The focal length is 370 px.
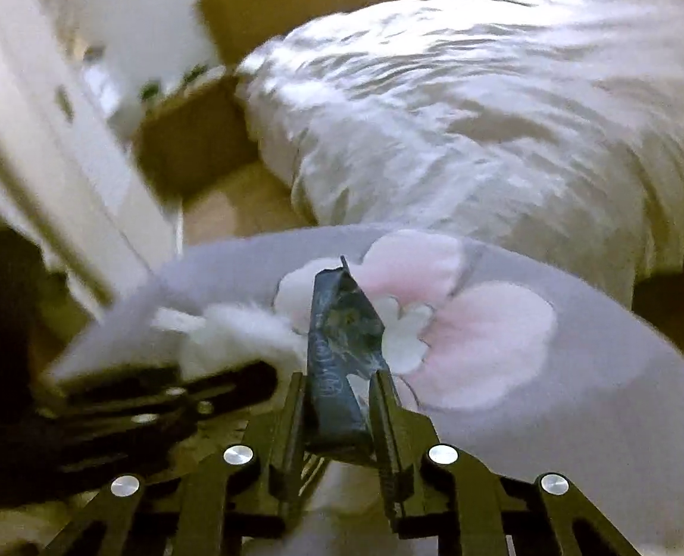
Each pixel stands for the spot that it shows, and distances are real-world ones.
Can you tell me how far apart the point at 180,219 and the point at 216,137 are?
466 mm

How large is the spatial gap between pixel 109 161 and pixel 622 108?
148.3 cm

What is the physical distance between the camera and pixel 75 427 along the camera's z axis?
0.093m

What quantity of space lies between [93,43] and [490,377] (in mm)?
2430

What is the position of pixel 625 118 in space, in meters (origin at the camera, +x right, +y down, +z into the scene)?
(0.387, -0.226, 0.358)

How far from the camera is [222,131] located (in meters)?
1.712

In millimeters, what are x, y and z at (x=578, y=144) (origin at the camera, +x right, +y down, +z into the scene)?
(273, -157, 342)

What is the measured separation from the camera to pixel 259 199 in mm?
1520

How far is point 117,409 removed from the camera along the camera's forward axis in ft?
0.378

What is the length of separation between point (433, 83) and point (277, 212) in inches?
34.06

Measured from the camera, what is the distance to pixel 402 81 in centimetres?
78.0

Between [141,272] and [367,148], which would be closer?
[367,148]

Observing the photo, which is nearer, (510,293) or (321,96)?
(510,293)

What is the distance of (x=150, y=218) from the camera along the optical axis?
1351 millimetres

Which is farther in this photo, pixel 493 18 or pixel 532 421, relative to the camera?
pixel 493 18

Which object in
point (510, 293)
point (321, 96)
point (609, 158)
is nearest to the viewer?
point (510, 293)

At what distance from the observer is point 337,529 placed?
0.125m

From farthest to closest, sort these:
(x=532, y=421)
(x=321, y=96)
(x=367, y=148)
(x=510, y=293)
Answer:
1. (x=321, y=96)
2. (x=367, y=148)
3. (x=510, y=293)
4. (x=532, y=421)

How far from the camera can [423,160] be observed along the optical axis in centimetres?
43.2

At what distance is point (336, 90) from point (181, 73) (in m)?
1.377

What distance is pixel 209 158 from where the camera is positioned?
1766mm

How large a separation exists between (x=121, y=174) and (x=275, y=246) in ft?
4.186

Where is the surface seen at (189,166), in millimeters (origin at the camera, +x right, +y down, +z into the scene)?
(-792, -594, 1756)
